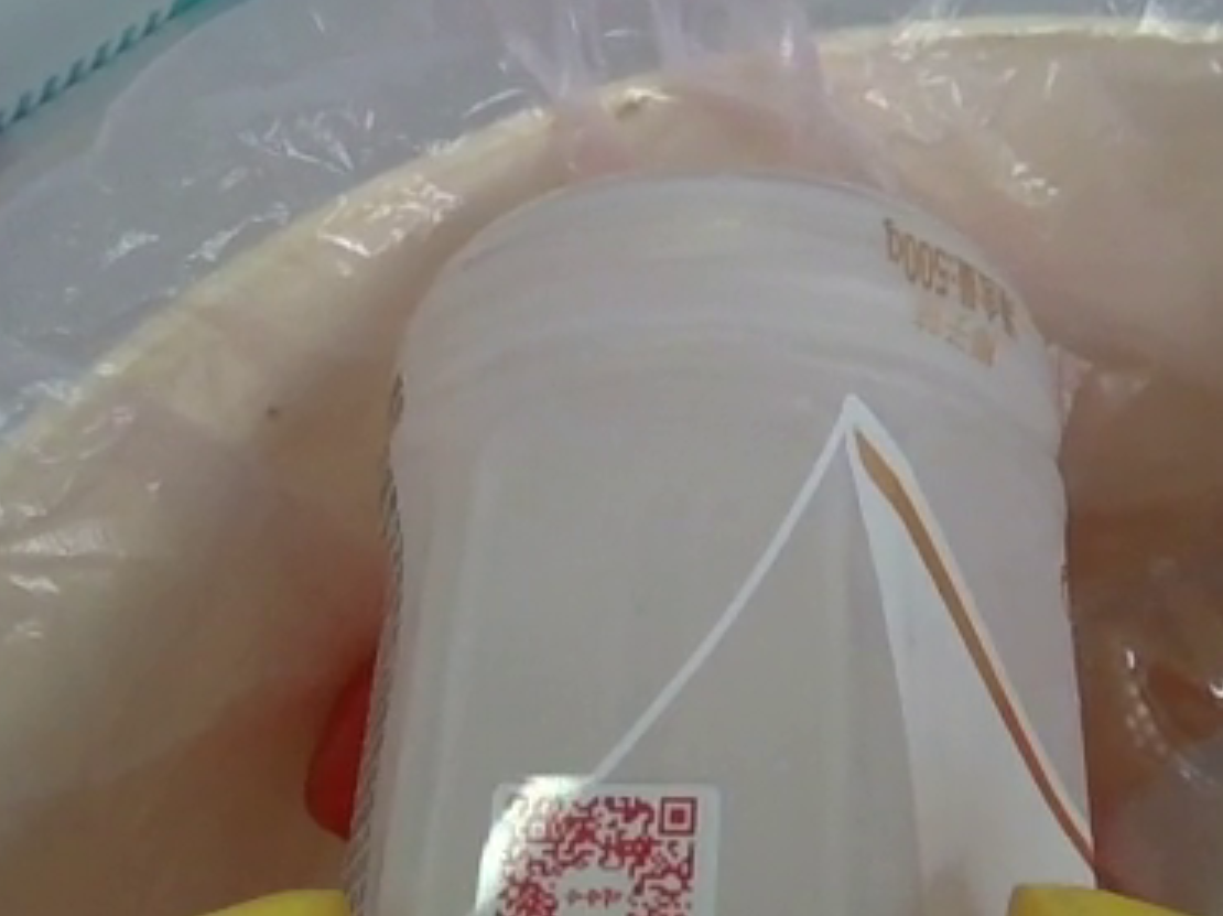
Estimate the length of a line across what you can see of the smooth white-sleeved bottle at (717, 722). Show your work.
True size ≈ 6.0 cm
Endpoints: (373, 704), (1083, 742)
Size in pixels = √((1083 − 373)² + (742 − 704)²) = 711 px
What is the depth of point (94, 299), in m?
0.114
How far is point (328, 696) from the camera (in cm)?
17.2
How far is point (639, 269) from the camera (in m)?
0.109
